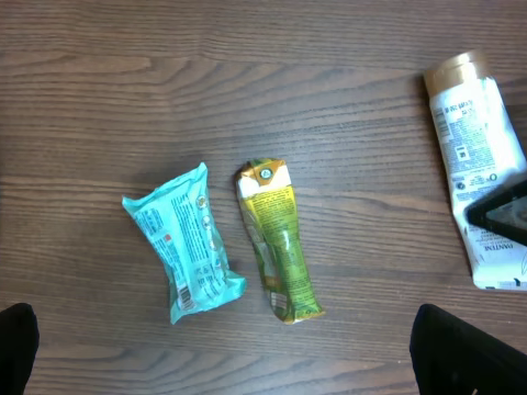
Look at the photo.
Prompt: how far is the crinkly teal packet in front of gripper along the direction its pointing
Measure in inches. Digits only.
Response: 7.6

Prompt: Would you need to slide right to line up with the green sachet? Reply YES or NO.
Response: YES.

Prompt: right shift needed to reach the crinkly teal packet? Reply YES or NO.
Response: NO.

